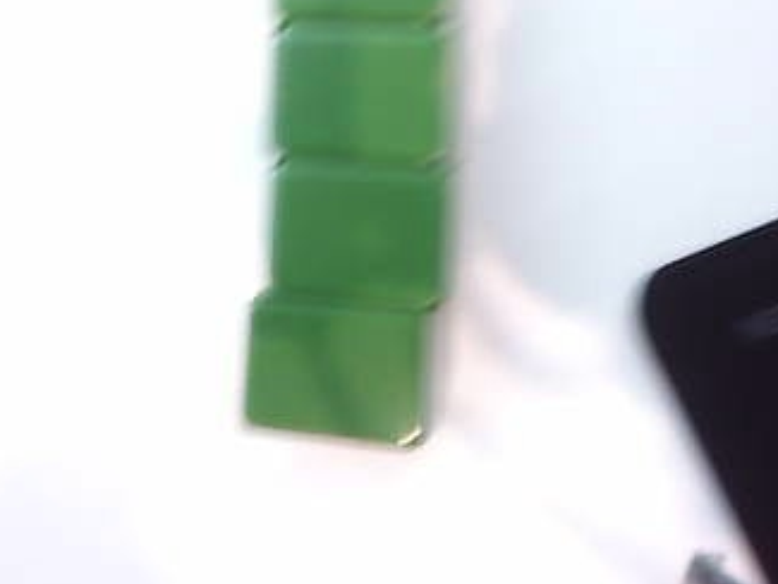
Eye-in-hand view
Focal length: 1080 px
<question>I'm curious how wide the tile at <333, 367> is. In meters, please. Reply in plain English.</question>
<answer>roughly 0.029 m</answer>
<question>How long is the tile at <333, 367> please, in meters? Reply in plain English.</question>
<answer>Best guess, 0.041 m.</answer>
<question>What's the distance to the tile at <333, 367> from the camera position, in meters? Reply in plain English.</question>
<answer>The tile at <333, 367> sits about 0.250 m away.</answer>
